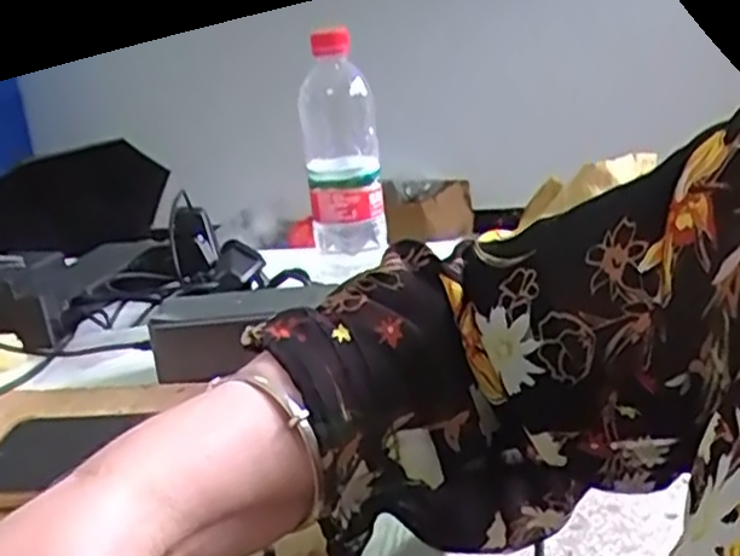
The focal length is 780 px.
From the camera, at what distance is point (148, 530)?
220 millimetres

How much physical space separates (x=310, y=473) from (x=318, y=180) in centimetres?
44.1

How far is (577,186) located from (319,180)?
183.5 centimetres

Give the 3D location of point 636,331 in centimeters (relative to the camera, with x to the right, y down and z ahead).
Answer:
(9.2, 1.9, 27.1)

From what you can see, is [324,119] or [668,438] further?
[324,119]

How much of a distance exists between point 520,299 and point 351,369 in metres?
0.072

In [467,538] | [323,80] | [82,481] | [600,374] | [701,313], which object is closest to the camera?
[82,481]

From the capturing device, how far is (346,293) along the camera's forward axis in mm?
333

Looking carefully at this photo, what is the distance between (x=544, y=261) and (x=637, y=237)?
41 mm

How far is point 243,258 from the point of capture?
2.208ft

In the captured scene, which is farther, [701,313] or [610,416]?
[610,416]

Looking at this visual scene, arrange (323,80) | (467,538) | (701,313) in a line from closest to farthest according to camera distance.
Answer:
(701,313) → (467,538) → (323,80)

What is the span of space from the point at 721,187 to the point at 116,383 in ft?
1.435

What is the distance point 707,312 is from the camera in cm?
25.2

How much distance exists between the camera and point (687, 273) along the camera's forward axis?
0.255m

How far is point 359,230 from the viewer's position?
70.0 centimetres

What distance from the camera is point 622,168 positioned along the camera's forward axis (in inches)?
90.19

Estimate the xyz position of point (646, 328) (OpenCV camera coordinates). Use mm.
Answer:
(94, 17, 268)

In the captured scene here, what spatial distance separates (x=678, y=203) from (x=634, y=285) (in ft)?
0.102

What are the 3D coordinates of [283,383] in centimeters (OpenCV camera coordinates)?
(-3.1, 3.8, 28.4)

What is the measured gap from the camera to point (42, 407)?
0.525 meters

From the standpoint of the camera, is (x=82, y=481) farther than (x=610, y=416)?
No

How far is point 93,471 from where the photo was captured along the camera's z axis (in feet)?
0.737
